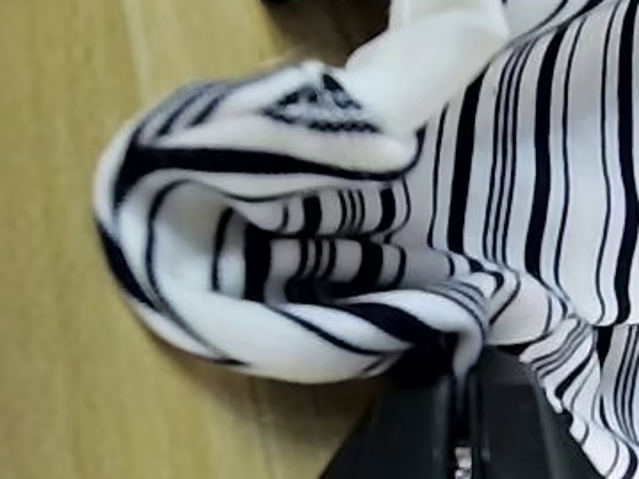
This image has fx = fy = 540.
Operator: depth from camera for pixel (506, 414)
Robot: It's 6.5 cm away.
Operator: Find the distance between pixel (226, 465) and the camera.
Robot: Its depth is about 8.9 cm.
Operator: Which one is more distant from the lens: pixel (314, 337) or pixel (552, 339)?
Robot: The more distant is pixel (552, 339).
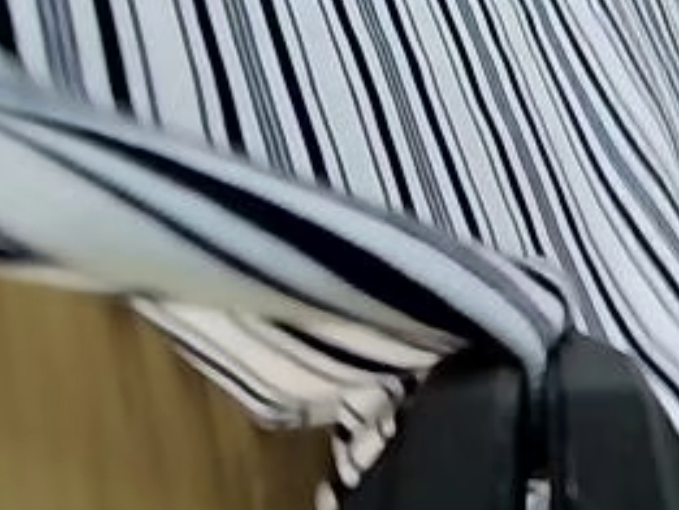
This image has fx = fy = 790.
Operator: depth from camera for pixel (461, 157)
Robot: It's 20.4 cm away.
Operator: Find the distance between pixel (602, 256) and the camera.
Robot: Its depth is about 21.6 cm.
Operator: Which one is more distant from the lens: pixel (19, 45) or pixel (617, 303)?
Robot: The more distant is pixel (617, 303).
